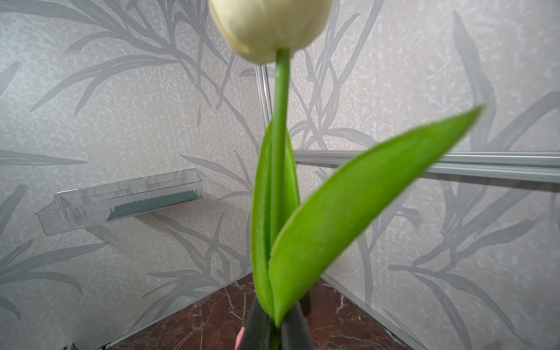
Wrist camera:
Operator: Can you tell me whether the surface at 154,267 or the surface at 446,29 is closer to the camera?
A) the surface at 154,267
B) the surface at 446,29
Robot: B
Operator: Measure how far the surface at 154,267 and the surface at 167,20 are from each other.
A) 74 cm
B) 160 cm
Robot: A
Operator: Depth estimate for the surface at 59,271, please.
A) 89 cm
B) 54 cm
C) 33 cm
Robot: B
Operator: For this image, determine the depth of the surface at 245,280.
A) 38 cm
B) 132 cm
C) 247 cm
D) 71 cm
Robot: D
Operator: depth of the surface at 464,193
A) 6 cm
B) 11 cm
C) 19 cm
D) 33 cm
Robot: D
